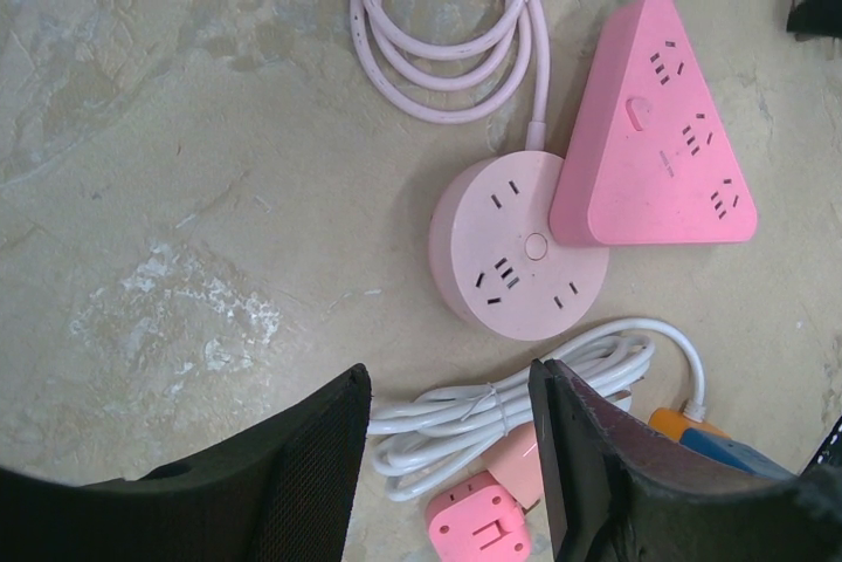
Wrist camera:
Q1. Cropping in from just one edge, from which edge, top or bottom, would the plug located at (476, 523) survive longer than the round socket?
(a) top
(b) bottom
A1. a

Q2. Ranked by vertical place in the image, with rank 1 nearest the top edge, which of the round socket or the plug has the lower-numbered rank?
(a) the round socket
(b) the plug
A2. a

